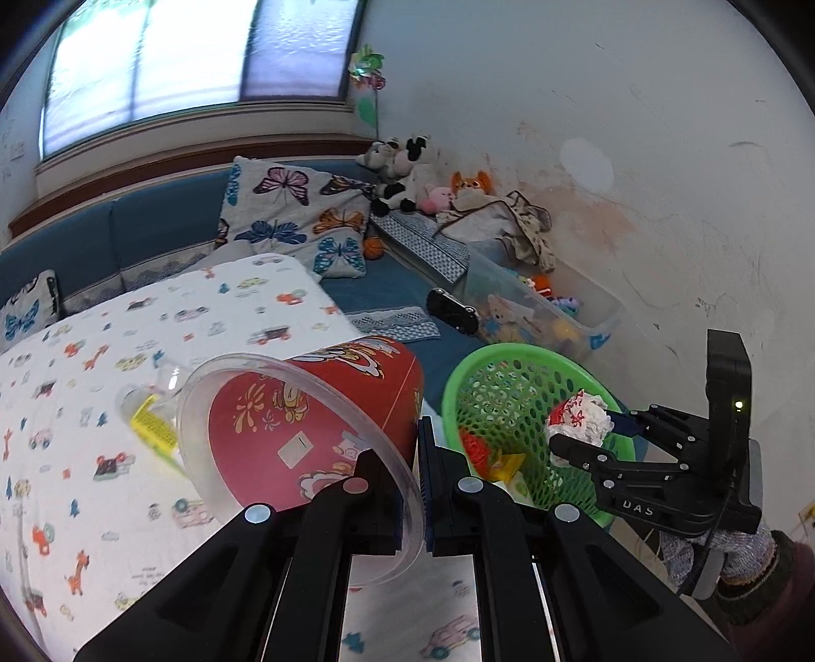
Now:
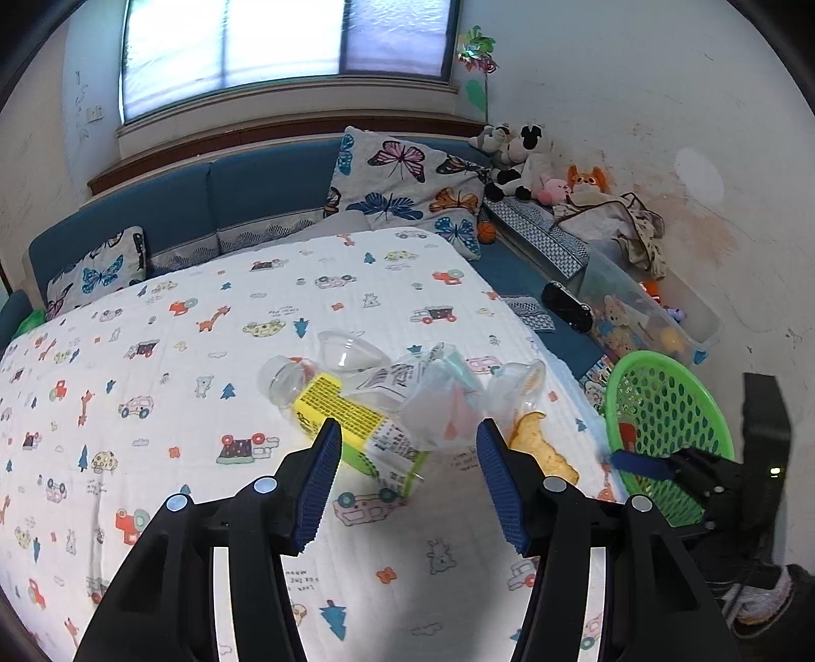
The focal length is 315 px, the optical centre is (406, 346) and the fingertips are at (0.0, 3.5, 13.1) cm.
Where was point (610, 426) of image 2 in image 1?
[446, 424]
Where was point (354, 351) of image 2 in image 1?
[179, 375]
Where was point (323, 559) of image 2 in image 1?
[167, 557]
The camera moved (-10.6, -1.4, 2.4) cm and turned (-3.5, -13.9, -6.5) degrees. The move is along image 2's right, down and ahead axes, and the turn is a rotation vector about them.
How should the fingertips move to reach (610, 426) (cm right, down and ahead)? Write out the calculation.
Match in image 1: (446, 424)
Lens distortion: too large to triangulate
Estimated depth ~ 26.5 cm
Right of the camera ~ 20.8 cm
Down from the camera ~ 8.2 cm
Offset = (right, down, depth) - fingertips = (20.8, 8.2, 26.5) - (0.0, 3.5, 13.1) = (20.8, 4.7, 13.4) cm
Would closing now pinch that exact spot? no
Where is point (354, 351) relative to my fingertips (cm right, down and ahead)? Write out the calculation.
Match in image 1: (179, 375)
Lens distortion: too large to triangulate
Estimated depth ~ 25.6 cm
Right of the camera = (x - centre x) * depth / focal length = (354 - 406) * 25.6 / 315 = -4.2 cm
Down from the camera = (y - centre y) * depth / focal length = (351 - 346) * 25.6 / 315 = 0.4 cm
Offset = (right, down, depth) - fingertips = (-4.2, 0.4, 25.6) - (0.0, 3.5, 13.1) = (-4.2, -3.1, 12.5) cm
Would closing now pinch that exact spot? no
